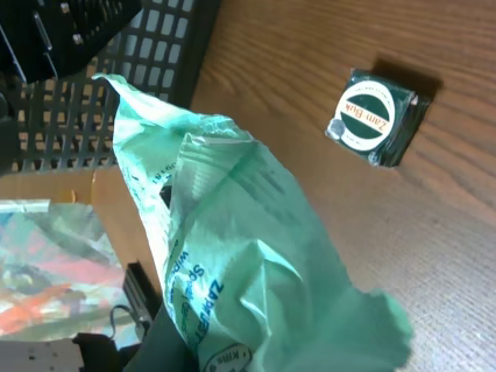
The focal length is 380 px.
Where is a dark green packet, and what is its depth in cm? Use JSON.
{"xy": [374, 125], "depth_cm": 29.5}
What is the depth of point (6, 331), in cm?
108.5
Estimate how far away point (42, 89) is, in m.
0.446
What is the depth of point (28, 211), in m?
0.970
